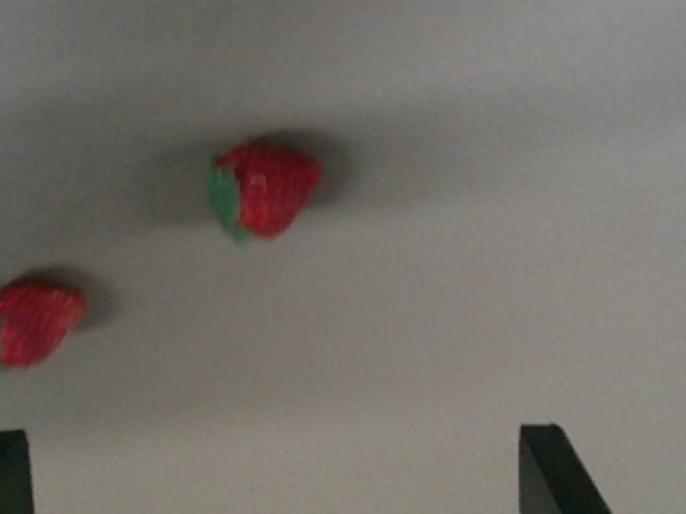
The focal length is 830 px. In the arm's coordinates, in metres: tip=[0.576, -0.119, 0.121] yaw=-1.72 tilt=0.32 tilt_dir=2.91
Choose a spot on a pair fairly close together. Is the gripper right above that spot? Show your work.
Pair fairly close together: at (28, 322)
Where the gripper would land: (303, 166)
Error right in the picture ≈ -0.098 m
Error up in the picture ≈ -0.056 m
Picture right, in the arm's axes = (cos(yaw), sin(yaw)) = (cos(-1.72), sin(-1.72)) = (-0.149, -0.989)
Picture up, in the arm's axes = (-sin(yaw), cos(yaw)) = (0.989, -0.149)
Move = error right × picture right + error up × picture up = -0.098 × (-0.149, -0.989) + (-0.056) × (0.989, -0.149) = (-0.041, 0.105) m
Target = tip + move = (0.576, -0.119) + (-0.041, 0.105) = (0.535, -0.014) m
Length of the move = √((-0.041)² + 0.105²) = 0.113 m
Lined up (within 0.02 m)? 0.113 ≥ 0.02, so no
